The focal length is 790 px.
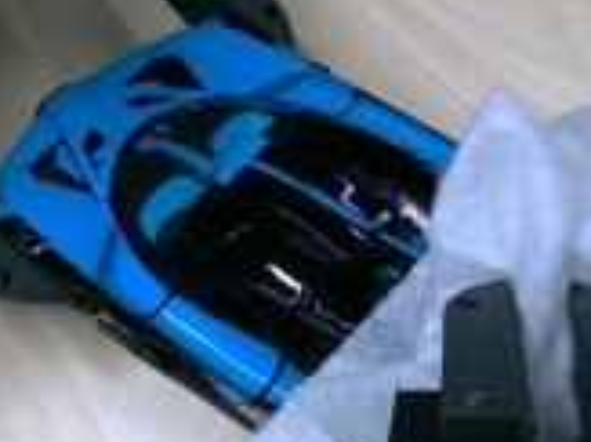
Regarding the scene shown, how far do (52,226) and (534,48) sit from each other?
0.12m

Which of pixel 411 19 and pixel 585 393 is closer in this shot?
pixel 585 393

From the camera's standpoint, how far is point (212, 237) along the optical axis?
0.476 feet

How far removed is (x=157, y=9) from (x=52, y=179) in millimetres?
74

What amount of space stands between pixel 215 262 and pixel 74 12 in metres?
0.11

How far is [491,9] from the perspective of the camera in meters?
0.20

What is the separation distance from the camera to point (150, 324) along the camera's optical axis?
141 mm

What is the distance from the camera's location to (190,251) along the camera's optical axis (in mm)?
145

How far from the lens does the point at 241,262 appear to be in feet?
0.46

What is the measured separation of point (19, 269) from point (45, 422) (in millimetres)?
31

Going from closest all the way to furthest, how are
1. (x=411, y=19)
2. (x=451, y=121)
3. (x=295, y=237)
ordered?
(x=295, y=237) → (x=451, y=121) → (x=411, y=19)

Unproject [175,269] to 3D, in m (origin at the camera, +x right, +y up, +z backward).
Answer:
(-0.020, -0.009, -0.144)

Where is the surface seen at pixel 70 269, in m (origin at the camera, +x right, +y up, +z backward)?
(-0.038, -0.009, -0.150)

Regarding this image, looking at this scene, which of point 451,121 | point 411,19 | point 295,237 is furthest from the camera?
point 411,19

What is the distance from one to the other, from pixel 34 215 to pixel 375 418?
0.286 ft

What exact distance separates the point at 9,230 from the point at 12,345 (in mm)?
28

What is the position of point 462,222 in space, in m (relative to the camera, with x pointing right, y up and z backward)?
(0.022, 0.000, -0.101)

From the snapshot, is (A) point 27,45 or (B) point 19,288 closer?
(B) point 19,288

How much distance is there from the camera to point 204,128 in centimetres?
16.0

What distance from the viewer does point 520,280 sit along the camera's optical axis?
9.3 centimetres

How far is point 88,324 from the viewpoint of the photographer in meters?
0.17

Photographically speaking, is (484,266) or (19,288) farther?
(19,288)

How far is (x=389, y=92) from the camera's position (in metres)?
0.19
